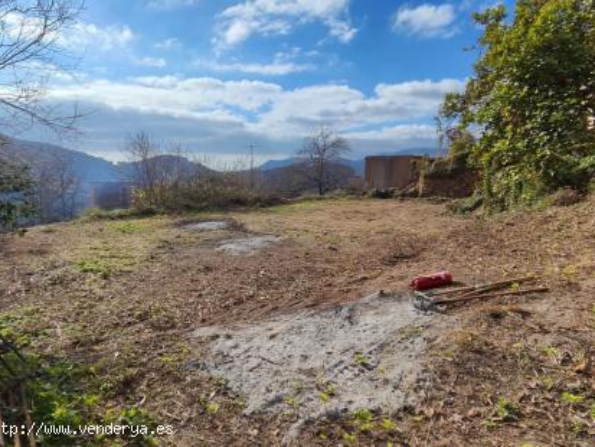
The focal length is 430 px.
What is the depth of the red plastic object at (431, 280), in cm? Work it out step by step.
Edge pixels: (409, 285), (453, 277)
True size: about 37.8 cm
Apparent size = sqrt((453 - 409)^2 + (285 - 277)^2) = 45 px
Depth = focal length * true size / apparent size = 430 * 37.8 / 45 = 361.2 cm
